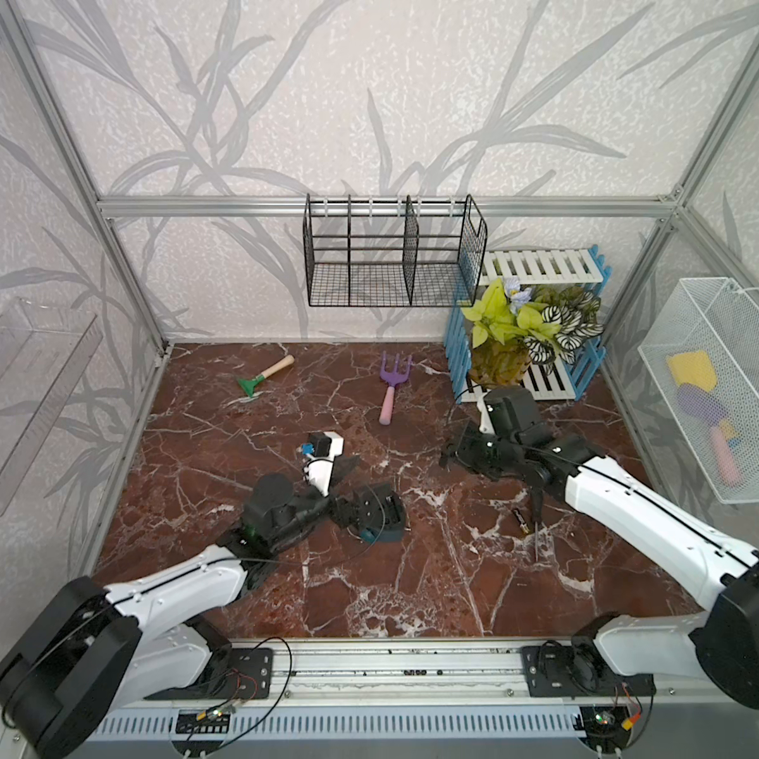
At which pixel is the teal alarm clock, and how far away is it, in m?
(378, 522), 0.874 m
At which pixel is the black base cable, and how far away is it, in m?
(287, 685), 0.737 m
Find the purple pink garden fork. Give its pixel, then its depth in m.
(391, 377), 1.155 m
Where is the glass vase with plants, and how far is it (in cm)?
(513, 324), 93.9 cm
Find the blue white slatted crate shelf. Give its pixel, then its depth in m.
(549, 267), 0.990 m
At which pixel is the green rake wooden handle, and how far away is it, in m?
(251, 384), 1.143 m
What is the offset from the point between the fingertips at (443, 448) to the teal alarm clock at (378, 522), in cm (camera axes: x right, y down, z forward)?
-11.4, 14.5, 4.0
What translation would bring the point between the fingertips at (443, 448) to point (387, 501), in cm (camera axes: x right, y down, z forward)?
-9.6, 11.2, 6.1
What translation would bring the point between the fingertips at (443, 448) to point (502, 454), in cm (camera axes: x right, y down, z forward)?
5.9, -1.3, -15.6
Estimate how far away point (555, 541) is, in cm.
89.4
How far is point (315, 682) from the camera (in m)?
0.74
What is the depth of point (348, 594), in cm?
83.2
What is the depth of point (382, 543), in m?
0.89
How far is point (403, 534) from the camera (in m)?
0.89
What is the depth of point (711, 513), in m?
0.91
